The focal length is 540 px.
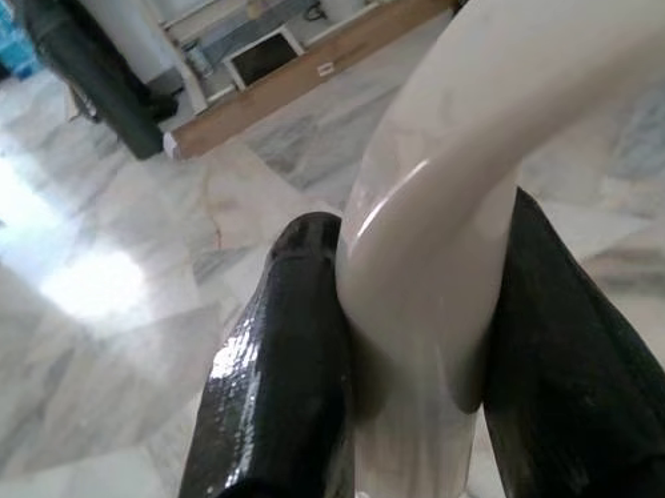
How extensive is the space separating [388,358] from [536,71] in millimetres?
54

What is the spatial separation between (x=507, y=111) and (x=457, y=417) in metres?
0.051

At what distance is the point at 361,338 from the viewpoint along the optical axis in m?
0.068

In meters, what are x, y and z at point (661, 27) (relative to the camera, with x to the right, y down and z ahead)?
(0.048, -0.032, 0.076)

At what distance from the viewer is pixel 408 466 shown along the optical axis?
90mm

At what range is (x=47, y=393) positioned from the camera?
1210 mm

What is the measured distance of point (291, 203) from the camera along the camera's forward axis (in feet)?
4.305

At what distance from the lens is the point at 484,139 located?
9.0 centimetres

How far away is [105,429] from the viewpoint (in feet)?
3.493

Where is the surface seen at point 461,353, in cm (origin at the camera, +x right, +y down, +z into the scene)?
(1.6, 1.3, 6.7)

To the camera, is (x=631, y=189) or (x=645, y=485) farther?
(x=631, y=189)

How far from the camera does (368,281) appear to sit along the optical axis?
0.210 ft

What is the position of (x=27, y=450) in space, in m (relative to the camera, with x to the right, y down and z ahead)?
(-0.616, 0.408, 1.113)

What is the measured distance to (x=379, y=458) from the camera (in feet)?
0.295

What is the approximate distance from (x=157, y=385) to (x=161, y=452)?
0.500ft

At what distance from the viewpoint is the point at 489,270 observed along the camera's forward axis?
67 mm

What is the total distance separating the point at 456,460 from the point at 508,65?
0.069m

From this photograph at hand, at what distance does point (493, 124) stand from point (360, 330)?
1.81 inches

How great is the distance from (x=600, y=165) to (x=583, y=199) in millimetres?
90
